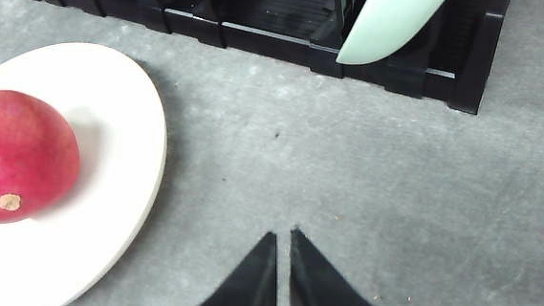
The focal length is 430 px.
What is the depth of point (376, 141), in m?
0.252
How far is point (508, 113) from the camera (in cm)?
24.1
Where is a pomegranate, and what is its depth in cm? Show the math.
Pixel: (15, 158)
Endpoints: (24, 94), (24, 218)
Size in the image = 218 - 94 = 124 px
True size ≈ 7.3 cm
Distance from the camera = focal length × true size / size in the image = 430 × 7.3 / 124 = 25.3 cm
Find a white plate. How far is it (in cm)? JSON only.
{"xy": [111, 201], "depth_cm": 27.8}
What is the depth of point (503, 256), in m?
0.209
